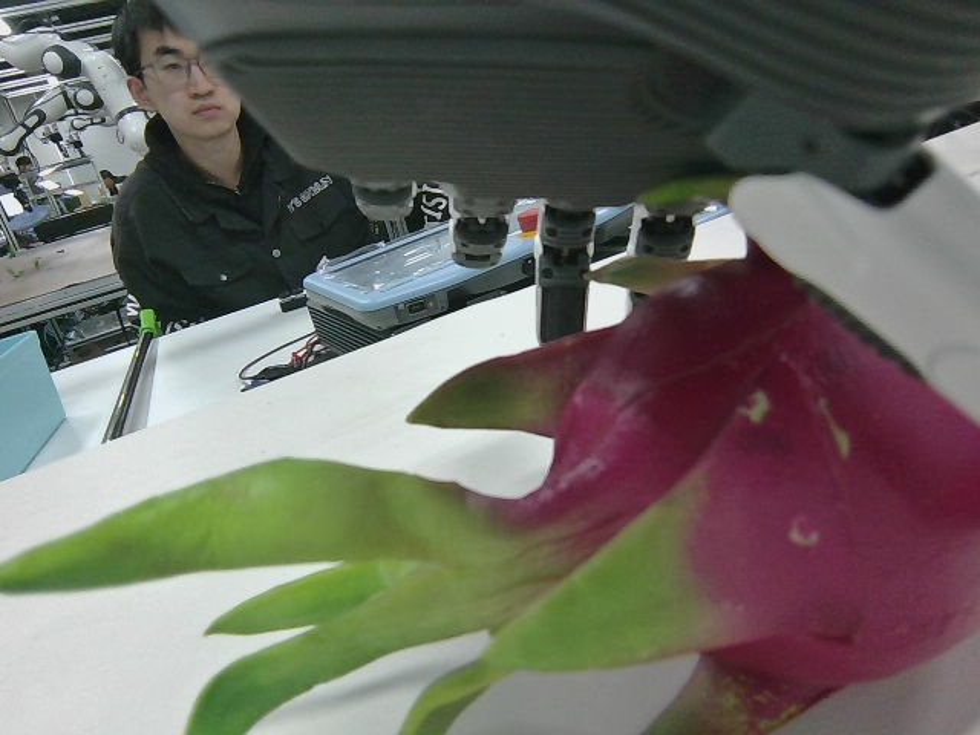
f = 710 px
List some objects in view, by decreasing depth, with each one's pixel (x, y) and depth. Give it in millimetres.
- light blue box: [31, 408]; 732 mm
- blue gray plastic case: [371, 294]; 597 mm

